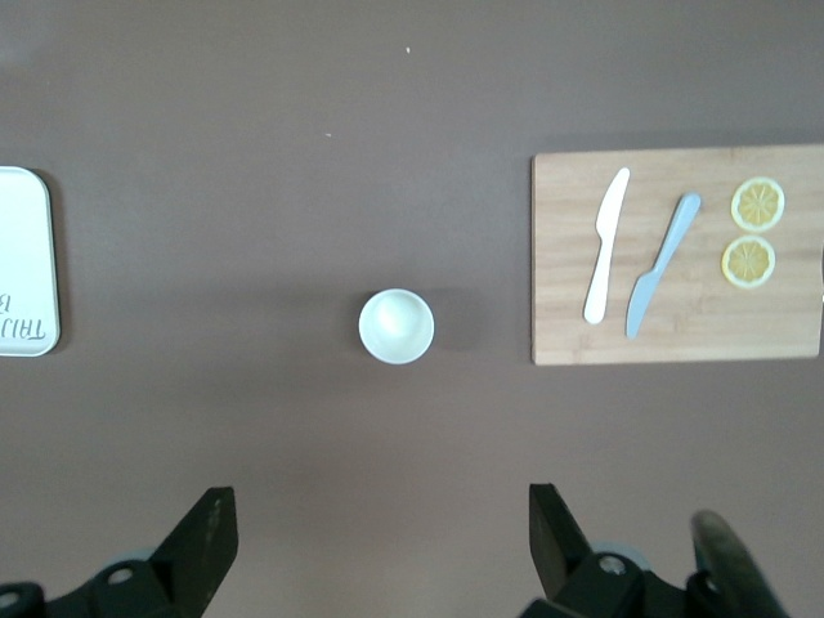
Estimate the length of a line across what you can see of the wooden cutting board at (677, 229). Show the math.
Physical size: about 23.9 cm
Edge pixels: (675, 150), (681, 361)
Apparent size = sqrt((681 - 675)^2 + (361 - 150)^2) = 211 px
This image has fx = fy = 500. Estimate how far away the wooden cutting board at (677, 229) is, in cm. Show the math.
Distance = focal length * physical size / apparent size = 500 * 23.9 / 211 = 56.6 cm
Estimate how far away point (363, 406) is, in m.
0.603
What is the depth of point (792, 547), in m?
0.618
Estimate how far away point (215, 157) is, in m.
0.566
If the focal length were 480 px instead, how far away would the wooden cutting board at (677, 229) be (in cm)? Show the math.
Distance = focal length * physical size / apparent size = 480 * 23.9 / 211 = 54.4 cm
